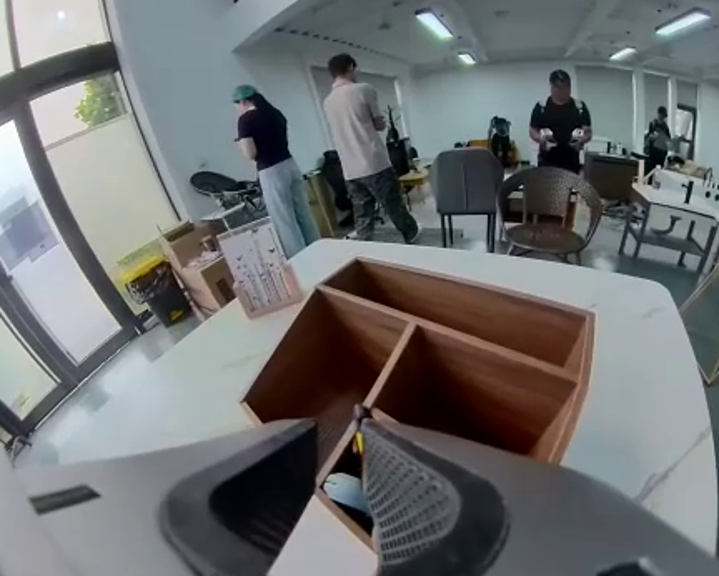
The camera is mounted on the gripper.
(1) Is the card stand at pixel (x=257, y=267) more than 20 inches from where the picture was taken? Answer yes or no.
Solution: No.
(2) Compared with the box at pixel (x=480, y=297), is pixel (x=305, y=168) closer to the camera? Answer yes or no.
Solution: No.
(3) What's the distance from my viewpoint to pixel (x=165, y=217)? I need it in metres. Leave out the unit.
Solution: 2.169
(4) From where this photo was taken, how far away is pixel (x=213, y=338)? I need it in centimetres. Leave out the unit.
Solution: 37.6
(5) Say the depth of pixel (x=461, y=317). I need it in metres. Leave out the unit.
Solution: 0.190
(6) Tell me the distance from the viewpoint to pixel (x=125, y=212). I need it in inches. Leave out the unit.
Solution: 72.8
